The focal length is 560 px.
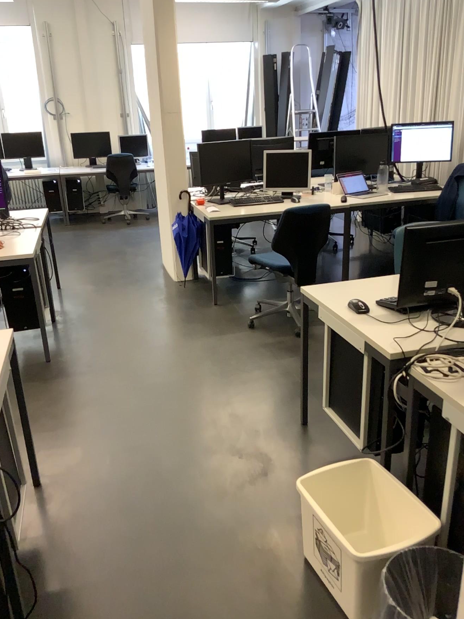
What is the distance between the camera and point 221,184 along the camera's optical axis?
4943 millimetres

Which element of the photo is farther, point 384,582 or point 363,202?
point 363,202

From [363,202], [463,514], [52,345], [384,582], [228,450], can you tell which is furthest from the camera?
[363,202]

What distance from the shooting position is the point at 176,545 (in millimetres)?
2082

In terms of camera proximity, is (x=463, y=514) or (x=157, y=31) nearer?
(x=463, y=514)

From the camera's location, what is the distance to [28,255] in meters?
3.58

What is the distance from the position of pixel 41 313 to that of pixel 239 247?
1545 millimetres

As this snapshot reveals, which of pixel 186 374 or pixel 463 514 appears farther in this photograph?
pixel 186 374

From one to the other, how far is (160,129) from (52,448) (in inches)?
122

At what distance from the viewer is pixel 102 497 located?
236cm

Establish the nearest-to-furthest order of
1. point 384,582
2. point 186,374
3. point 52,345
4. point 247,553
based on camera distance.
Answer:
point 384,582 < point 247,553 < point 186,374 < point 52,345

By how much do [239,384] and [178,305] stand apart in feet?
4.82

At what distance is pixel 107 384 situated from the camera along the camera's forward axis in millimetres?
3329

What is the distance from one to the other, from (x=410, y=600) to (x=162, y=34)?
4405mm

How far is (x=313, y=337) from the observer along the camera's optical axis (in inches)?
101

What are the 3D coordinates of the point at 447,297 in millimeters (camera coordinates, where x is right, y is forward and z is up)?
(866, 2234, 47)

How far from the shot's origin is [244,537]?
2107mm

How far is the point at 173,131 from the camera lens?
4881 millimetres

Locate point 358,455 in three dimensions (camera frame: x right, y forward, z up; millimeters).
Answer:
(541, 2399, -629)

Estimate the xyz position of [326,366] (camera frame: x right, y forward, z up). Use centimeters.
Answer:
(43, 253, -26)

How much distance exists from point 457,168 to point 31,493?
13.2ft

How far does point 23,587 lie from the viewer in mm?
1858

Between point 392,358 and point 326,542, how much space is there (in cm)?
65
